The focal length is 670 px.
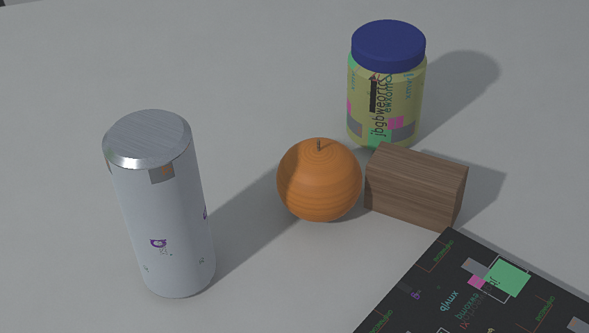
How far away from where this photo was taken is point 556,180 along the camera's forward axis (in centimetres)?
53.8

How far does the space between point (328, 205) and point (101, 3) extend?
0.44 m

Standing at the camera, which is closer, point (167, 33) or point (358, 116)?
point (358, 116)

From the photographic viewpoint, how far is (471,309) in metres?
0.43

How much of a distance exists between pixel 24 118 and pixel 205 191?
0.675 ft

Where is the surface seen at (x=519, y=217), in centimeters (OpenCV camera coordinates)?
(17.3, 3.9, 51.1)

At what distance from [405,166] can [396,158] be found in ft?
0.03

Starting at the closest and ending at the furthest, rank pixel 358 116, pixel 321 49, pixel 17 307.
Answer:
pixel 17 307 → pixel 358 116 → pixel 321 49

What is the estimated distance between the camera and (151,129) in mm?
394

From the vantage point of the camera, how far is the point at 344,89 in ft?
2.08

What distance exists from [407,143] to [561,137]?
0.14 m

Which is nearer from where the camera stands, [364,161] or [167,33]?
[364,161]

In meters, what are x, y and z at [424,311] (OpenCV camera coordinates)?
(0.085, 0.095, 0.434)

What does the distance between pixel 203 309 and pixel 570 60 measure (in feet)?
1.44

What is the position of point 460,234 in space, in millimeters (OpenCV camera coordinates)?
(120, 49, 480)

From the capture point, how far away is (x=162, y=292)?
459mm

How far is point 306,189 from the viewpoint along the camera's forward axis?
47.5cm

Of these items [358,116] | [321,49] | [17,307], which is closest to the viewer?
[17,307]

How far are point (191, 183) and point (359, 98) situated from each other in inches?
7.28

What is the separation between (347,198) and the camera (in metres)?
0.48

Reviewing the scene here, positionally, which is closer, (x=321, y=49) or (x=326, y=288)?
(x=326, y=288)

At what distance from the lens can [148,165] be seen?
1.234 ft

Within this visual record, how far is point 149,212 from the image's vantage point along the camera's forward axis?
40.1 cm
